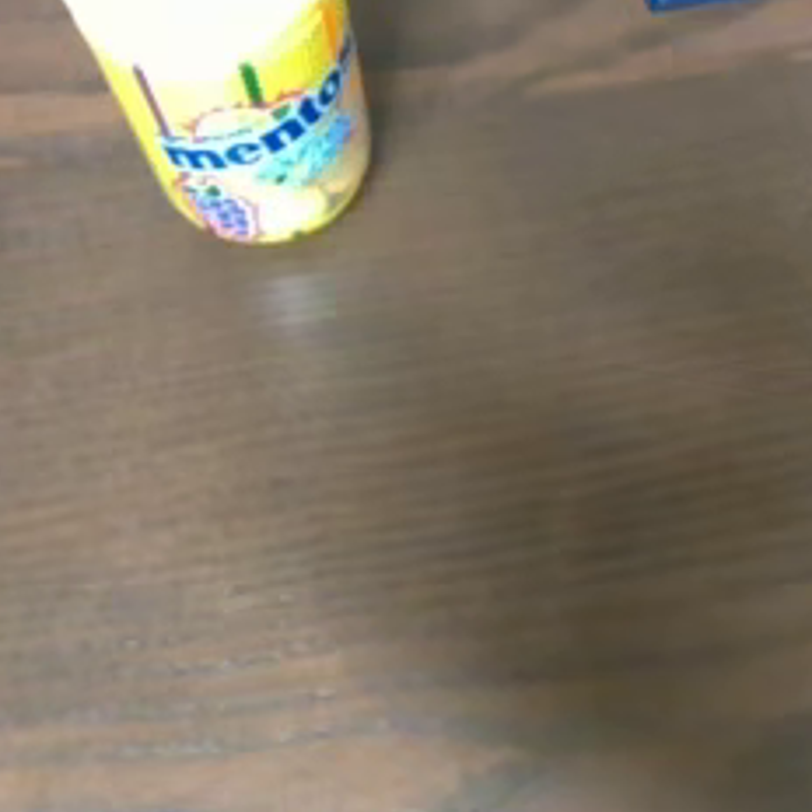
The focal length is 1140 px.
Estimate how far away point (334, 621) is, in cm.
27.1
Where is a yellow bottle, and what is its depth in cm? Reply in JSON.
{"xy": [204, 1], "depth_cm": 21.8}
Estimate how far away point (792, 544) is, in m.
0.279
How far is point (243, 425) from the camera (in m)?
0.285
